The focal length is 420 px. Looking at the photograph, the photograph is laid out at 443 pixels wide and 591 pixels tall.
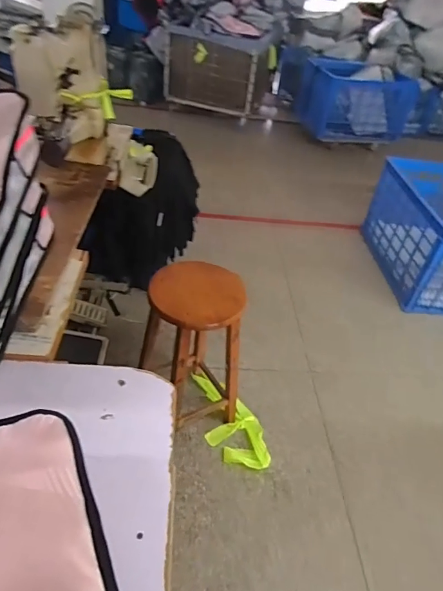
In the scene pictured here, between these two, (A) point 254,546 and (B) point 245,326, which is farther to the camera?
(B) point 245,326

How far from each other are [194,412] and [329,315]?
81.7 centimetres

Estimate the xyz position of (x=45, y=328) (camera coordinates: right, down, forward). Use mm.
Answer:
(-328, 62, 784)

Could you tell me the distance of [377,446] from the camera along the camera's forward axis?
1.549 m

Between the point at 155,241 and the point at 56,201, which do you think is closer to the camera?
the point at 56,201

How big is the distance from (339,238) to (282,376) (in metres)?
0.982

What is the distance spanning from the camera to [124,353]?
1.711 m

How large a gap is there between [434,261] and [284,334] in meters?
0.740

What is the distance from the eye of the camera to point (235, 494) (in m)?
1.326

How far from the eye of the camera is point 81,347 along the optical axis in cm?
157.2

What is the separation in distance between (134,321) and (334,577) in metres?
1.124

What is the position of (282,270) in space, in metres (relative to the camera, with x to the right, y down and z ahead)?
(0.319, -0.133, 2.213)

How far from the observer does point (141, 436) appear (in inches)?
26.00

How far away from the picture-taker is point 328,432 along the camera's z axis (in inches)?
59.27

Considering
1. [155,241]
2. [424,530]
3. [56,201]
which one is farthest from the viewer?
[155,241]

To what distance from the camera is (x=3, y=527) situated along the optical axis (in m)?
0.460

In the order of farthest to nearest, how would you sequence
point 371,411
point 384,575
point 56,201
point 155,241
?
point 155,241 → point 371,411 → point 384,575 → point 56,201

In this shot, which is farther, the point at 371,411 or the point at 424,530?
the point at 371,411

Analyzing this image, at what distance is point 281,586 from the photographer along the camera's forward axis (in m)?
1.130

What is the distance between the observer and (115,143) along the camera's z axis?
1449 mm

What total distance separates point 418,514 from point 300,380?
1.927 ft

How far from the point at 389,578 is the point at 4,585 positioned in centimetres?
115.4

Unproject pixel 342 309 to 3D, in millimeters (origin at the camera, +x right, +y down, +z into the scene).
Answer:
(562, 64, 1964)
